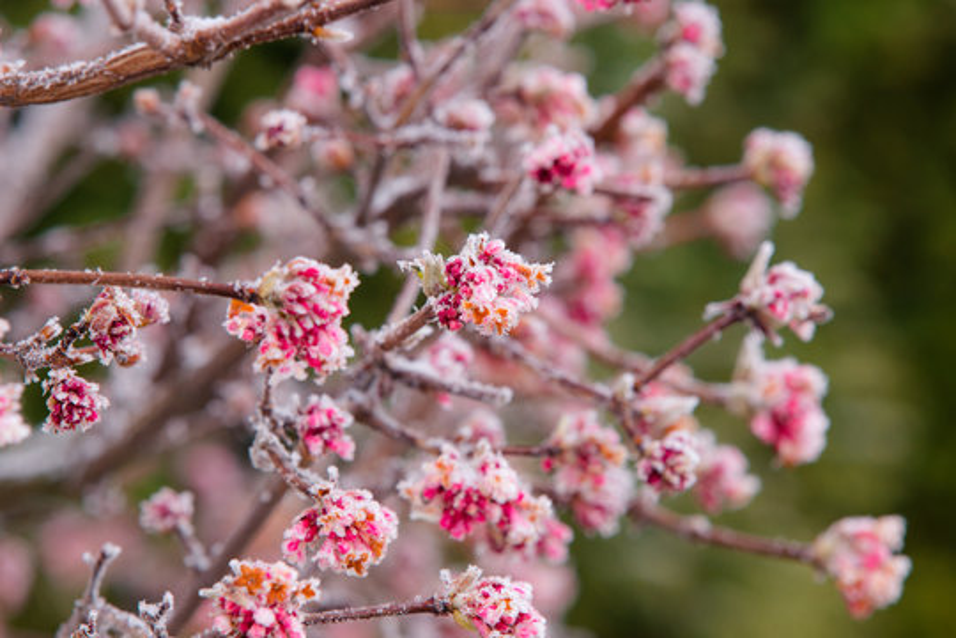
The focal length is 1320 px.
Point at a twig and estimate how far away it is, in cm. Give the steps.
Pixel: (379, 612)
Edge pixels: (303, 619), (448, 605)
Size in pixels = √((448 − 303)² + (619 − 605)²) = 146 px
Real size ≈ 4.4 cm
Depth = focal length × real size / size in pixels = 1320 × 4.4 / 146 = 39.8 cm
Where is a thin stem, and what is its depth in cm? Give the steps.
Pixel: (721, 534)
Edge pixels: (629, 511), (818, 562)
Size in pixels = √((818 − 629)² + (562 − 511)²) = 196 px
Real size ≈ 8.0 cm
Depth = focal length × real size / size in pixels = 1320 × 8.0 / 196 = 53.9 cm
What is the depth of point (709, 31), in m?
0.587
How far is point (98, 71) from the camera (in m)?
0.391
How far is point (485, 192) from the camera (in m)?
0.614
